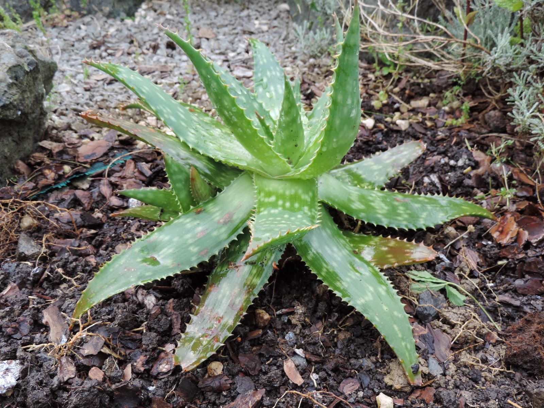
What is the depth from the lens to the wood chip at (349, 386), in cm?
47.9
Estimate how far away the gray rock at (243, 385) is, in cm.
47.2
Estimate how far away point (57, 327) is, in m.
0.491
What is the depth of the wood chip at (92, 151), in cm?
70.5
